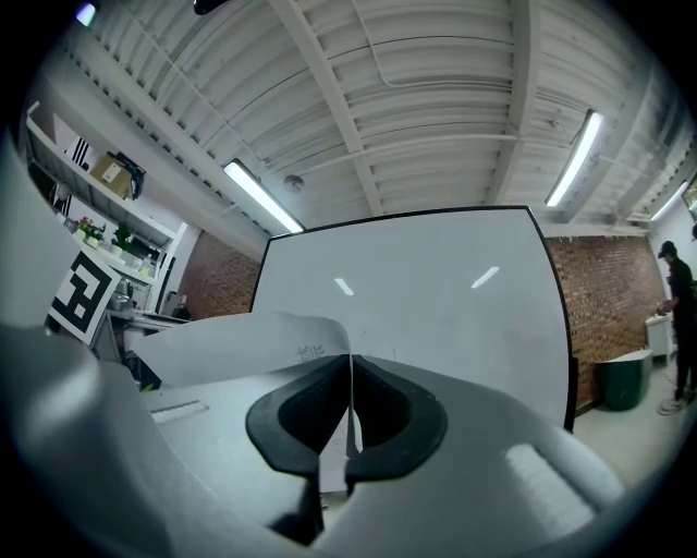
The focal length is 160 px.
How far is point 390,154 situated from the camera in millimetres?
1332

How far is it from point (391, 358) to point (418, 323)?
122 mm

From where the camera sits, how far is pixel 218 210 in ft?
5.966

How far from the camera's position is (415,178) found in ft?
5.057

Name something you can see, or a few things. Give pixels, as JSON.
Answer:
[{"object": "paper", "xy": [234, 344]}]

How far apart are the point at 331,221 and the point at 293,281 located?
183.8cm

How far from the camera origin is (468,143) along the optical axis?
105.4 centimetres

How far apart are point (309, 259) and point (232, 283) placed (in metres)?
3.523

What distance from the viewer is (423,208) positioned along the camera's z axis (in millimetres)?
1930

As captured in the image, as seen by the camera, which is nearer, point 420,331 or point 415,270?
point 420,331

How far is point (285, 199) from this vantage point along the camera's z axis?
1.925 m

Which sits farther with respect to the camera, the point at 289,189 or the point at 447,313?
the point at 289,189

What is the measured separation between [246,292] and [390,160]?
320.6 centimetres

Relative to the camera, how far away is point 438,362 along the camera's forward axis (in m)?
0.370

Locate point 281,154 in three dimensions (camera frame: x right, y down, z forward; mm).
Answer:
(-666, -1215, 1360)

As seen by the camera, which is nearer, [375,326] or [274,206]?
[375,326]

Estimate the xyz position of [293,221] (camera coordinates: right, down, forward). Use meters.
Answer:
(-0.612, -0.605, 1.747)

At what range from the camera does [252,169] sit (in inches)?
58.90
